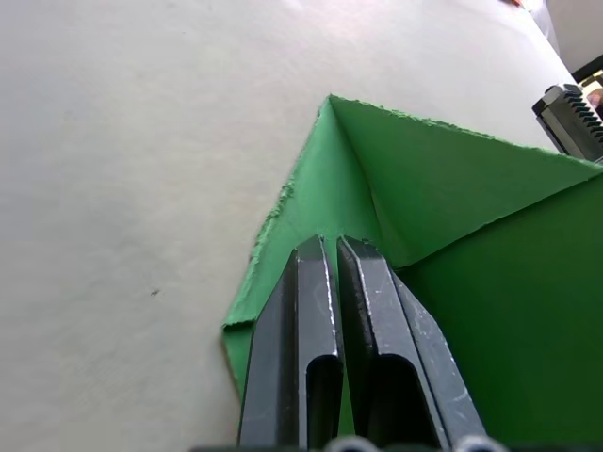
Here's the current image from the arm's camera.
Depth-wise, the spot at pixel 159,48 or the spot at pixel 58,88: which comes first? The spot at pixel 58,88
Find the depth of the paper seen at 396,180. Round it. 12 cm
What's the distance from my viewpoint to the spot at pixel 203,162? Round it. 11 cm
Compute the depth difference, the spot at pixel 259,89 minus the spot at pixel 439,243. Round it. 2 cm
Who's farther from the camera here, the spot at pixel 203,317 or the spot at pixel 52,438? The spot at pixel 203,317
